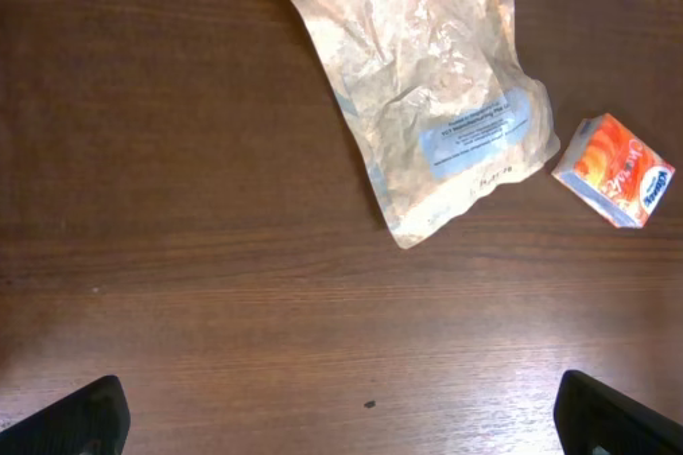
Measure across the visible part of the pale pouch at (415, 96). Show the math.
Real span ≈ 12.5 cm
Endpoints: (349, 124), (516, 55)
Apparent span = sqrt((516 - 349)^2 + (124 - 55)^2) = 181 px
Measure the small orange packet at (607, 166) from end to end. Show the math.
Real span ≈ 7.7 cm
Endpoints: (573, 138), (655, 205)
Apparent span = sqrt((655 - 573)^2 + (205 - 138)^2) = 106 px
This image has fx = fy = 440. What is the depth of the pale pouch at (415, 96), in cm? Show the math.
Distance from the camera = focal length * real span / apparent span = 440 * 12.5 / 181 = 30.4 cm
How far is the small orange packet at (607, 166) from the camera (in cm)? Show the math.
Distance from the camera = focal length * real span / apparent span = 440 * 7.7 / 106 = 32.0 cm
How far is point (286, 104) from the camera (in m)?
0.297
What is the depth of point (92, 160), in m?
0.279
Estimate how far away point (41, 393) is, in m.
0.283
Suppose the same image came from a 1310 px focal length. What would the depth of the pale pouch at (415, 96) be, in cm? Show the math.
Distance from the camera = focal length * real span / apparent span = 1310 * 12.5 / 181 = 90.5 cm
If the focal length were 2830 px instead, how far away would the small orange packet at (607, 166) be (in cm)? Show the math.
Distance from the camera = focal length * real span / apparent span = 2830 * 7.7 / 106 = 205.6 cm
